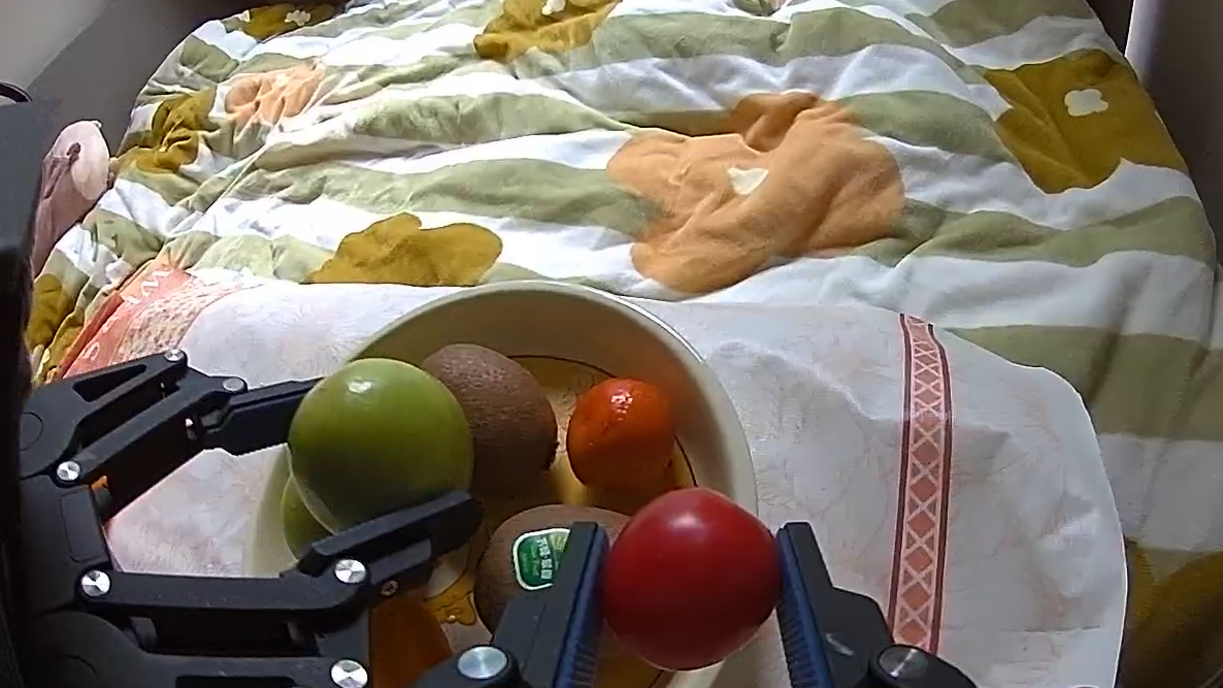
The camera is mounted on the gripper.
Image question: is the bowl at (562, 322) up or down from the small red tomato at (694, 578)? up
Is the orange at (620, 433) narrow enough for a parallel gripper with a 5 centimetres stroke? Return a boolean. True
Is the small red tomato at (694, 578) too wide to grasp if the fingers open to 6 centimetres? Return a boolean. False
